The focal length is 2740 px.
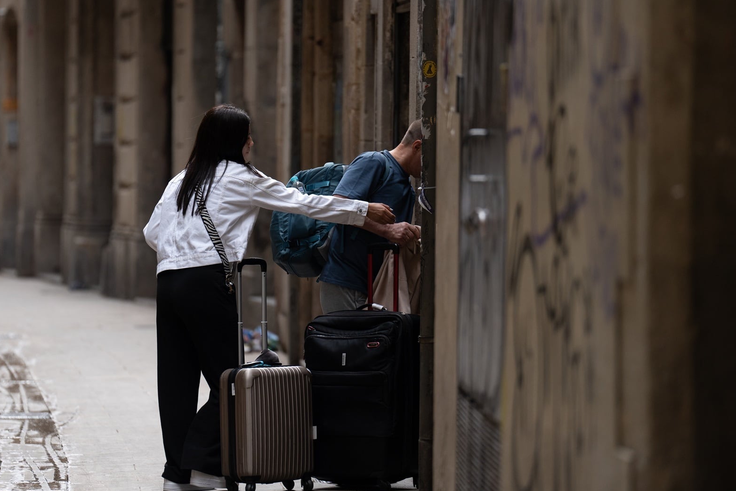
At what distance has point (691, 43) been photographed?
6.41 meters

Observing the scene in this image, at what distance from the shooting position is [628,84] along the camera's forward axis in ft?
21.4

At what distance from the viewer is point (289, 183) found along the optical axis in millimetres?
13029

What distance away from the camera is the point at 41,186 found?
4102 centimetres

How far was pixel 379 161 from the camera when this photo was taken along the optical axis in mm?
12794

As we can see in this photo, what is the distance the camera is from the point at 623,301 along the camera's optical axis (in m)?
6.58

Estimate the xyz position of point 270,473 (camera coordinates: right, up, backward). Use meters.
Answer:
(-0.42, -0.98, -11.78)

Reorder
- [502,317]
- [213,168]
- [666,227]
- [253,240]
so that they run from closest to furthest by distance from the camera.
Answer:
[666,227] → [502,317] → [213,168] → [253,240]

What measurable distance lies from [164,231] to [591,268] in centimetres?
538

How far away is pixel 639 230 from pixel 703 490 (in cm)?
64

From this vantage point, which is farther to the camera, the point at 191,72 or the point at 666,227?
the point at 191,72

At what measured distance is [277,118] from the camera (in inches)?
931

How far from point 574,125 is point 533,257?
0.71 metres

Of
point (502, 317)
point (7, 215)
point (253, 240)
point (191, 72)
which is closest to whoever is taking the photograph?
point (502, 317)

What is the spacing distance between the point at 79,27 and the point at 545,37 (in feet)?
99.2

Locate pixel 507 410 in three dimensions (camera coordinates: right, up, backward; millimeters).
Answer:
(424, -498, -8317)

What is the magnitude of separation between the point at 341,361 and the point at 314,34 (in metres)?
10.5

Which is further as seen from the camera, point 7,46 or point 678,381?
point 7,46

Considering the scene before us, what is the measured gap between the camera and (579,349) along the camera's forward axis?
7.13 meters

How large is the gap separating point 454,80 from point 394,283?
298 centimetres

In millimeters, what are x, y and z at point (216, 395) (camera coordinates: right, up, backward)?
(-663, -656, -12052)

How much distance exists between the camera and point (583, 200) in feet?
23.3

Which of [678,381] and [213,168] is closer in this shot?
[678,381]
